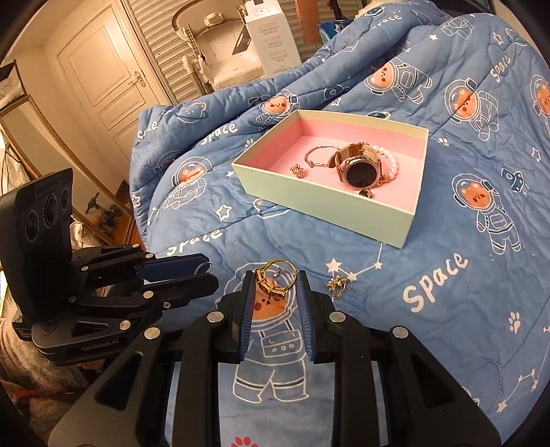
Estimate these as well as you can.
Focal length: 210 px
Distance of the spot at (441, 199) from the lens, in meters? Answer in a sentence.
The spot at (441, 199) has a depth from the camera of 0.178 m.

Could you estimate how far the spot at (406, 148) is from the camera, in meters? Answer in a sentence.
The depth of the spot at (406, 148) is 0.228 m.

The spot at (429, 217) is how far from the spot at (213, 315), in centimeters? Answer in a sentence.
The straight-line distance between the spot at (213, 315) and the spot at (429, 217) is 20.8 cm.

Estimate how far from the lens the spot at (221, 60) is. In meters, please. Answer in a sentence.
The spot at (221, 60) sits 1.032 m from the camera.

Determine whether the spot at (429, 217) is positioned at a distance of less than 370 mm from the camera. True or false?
true

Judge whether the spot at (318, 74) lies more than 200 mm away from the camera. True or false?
true

